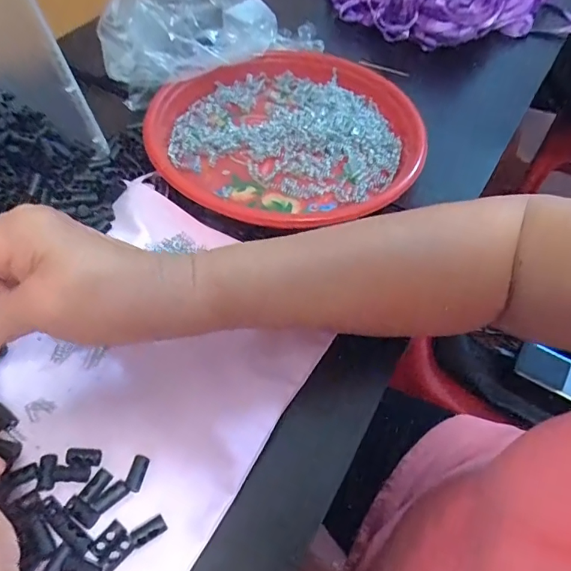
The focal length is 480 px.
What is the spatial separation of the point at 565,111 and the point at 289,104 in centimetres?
88.6

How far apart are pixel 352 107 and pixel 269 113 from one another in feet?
0.259

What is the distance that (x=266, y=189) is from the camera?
0.402 m

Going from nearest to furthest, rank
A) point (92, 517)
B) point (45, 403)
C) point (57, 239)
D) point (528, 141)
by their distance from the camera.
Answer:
point (57, 239)
point (92, 517)
point (45, 403)
point (528, 141)

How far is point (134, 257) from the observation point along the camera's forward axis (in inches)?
9.30

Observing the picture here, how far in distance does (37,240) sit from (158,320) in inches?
2.55

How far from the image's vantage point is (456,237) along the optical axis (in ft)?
1.020

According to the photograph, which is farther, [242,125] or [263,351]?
[242,125]

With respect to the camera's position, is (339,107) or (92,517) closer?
(92,517)

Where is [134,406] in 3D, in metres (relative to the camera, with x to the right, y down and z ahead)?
(-0.093, 0.075, 0.297)

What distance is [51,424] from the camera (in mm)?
292

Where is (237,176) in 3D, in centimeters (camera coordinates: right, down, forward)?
(-4.0, -9.2, 40.9)

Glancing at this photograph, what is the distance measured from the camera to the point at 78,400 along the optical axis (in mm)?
301

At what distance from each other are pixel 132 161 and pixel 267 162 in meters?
0.118

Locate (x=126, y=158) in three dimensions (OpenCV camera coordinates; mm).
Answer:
(-138, -111, 418)

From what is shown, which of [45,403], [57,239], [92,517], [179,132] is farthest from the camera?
[179,132]

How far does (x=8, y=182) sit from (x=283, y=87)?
0.273m

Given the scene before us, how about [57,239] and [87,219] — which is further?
[87,219]

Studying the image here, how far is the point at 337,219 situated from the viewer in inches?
14.02

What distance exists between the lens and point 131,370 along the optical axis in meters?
0.307

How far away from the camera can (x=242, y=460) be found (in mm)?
273

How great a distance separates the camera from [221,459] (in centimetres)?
27.3
